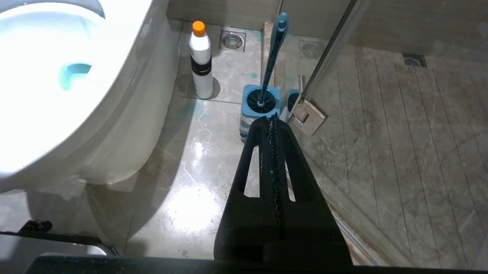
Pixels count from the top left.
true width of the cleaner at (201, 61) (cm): 5.9
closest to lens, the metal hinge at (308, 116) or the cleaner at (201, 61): metal hinge
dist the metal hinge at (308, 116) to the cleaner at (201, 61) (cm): 35.4
